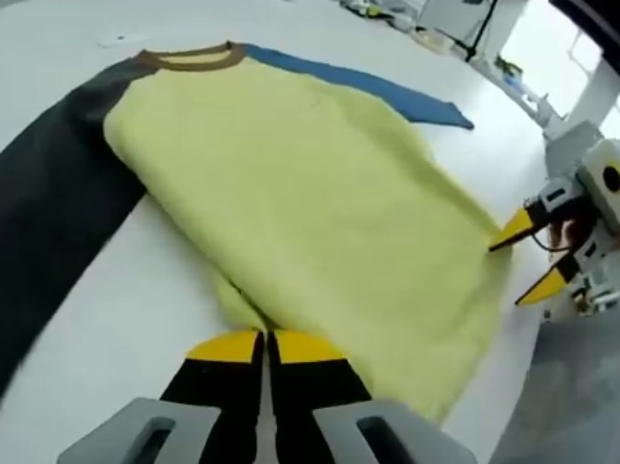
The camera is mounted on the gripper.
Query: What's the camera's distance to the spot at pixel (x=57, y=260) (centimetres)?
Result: 11.3 centimetres
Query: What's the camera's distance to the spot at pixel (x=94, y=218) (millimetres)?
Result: 135 millimetres
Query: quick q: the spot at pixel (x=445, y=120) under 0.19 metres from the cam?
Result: No
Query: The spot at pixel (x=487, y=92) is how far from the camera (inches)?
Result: 37.5 inches
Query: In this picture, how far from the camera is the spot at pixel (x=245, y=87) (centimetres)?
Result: 26.7 centimetres
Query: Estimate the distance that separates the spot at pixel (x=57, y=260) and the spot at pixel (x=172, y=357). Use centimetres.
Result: 8.2 centimetres
